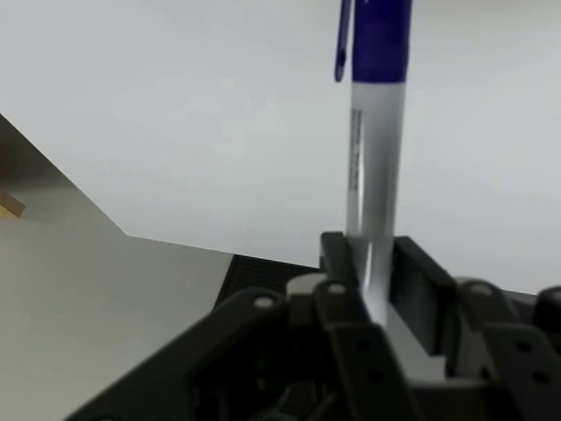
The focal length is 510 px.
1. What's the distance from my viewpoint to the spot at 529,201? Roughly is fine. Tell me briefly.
45 centimeters or so.
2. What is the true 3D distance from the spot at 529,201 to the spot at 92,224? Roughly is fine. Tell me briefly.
Best guess: 96 centimeters.
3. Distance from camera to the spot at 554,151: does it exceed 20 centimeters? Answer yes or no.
Yes.
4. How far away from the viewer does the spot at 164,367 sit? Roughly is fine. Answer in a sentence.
That's 10 centimeters.
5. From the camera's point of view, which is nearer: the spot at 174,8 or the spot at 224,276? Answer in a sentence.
The spot at 174,8 is nearer the lens.
